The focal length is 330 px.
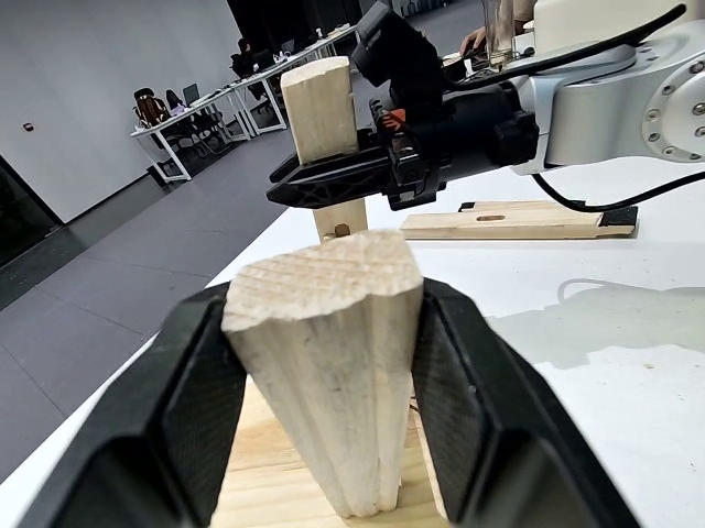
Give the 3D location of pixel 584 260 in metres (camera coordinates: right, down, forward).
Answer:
(0.238, -0.016, 0.335)

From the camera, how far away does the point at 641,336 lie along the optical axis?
10.14 inches

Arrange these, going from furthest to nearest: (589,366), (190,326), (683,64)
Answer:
1. (589,366)
2. (683,64)
3. (190,326)

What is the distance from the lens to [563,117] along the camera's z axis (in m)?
0.200

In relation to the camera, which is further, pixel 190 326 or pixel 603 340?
pixel 603 340

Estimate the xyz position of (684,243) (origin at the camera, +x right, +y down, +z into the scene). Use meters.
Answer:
(0.313, -0.030, 0.307)

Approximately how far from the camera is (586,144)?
0.200 m

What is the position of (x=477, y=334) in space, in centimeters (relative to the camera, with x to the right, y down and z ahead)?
(2.5, 1.1, 6.3)

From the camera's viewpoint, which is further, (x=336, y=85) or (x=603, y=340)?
(x=603, y=340)

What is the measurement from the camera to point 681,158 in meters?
0.187

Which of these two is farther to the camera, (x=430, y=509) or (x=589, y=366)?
(x=589, y=366)

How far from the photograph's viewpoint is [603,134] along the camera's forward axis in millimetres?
197

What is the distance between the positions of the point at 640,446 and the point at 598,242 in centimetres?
21.3

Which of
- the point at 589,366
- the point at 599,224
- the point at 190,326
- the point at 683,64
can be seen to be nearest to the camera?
the point at 190,326

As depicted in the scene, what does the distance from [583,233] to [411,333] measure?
1.201ft

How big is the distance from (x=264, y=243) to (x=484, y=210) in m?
0.378

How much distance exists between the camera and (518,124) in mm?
186

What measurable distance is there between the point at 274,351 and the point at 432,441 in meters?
0.040

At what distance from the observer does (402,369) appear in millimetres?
86

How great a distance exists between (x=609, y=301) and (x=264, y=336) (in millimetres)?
327

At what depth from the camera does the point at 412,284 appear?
7.0 centimetres

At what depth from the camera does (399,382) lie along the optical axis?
90 millimetres

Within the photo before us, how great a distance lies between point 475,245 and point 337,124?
283 millimetres
